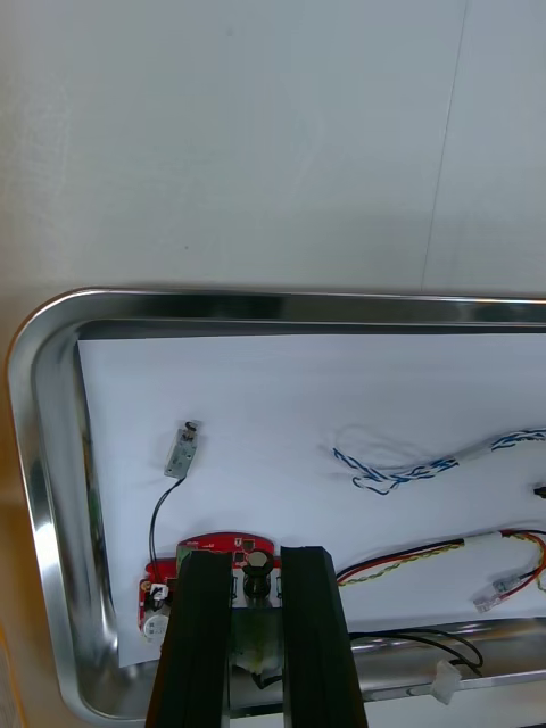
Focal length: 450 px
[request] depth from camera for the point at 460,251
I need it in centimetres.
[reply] about 20.7cm
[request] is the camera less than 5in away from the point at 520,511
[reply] no
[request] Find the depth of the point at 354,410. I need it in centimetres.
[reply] about 22.8cm
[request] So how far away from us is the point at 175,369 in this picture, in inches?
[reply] about 8.1in
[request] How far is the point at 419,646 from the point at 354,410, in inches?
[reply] about 7.3in
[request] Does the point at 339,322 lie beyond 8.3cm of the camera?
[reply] yes
